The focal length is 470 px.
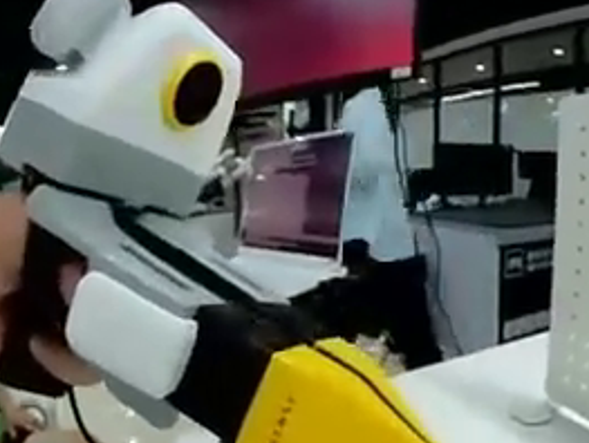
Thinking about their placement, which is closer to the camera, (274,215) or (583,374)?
(583,374)

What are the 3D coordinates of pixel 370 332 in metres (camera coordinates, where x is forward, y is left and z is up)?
(2.810, -0.460, -0.676)

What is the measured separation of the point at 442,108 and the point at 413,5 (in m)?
5.01

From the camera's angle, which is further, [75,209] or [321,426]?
[75,209]

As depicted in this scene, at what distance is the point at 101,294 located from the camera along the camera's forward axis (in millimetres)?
105

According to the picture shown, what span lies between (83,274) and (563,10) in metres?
4.40

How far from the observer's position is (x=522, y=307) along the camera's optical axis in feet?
7.45

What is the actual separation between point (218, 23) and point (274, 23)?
0.16m

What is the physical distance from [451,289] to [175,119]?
99.77 inches

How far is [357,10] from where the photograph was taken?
2.179ft

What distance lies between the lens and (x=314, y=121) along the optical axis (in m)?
0.93

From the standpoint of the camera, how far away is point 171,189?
0.560 ft

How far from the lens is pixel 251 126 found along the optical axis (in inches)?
225.95

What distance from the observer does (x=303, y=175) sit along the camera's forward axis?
0.90m

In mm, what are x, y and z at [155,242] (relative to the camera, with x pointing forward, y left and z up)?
(153, 46, -5)

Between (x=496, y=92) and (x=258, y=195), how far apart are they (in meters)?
4.16

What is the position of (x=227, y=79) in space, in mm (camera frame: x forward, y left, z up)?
(165, 27, 51)

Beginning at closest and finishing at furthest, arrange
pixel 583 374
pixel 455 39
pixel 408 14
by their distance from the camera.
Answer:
pixel 583 374
pixel 408 14
pixel 455 39

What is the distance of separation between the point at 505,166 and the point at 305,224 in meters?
2.52

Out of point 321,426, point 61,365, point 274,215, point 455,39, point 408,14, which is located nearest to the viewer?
point 321,426

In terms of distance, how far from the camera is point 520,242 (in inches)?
87.64

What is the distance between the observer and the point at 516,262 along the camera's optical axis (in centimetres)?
222.9

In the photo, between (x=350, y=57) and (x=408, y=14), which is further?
(x=350, y=57)
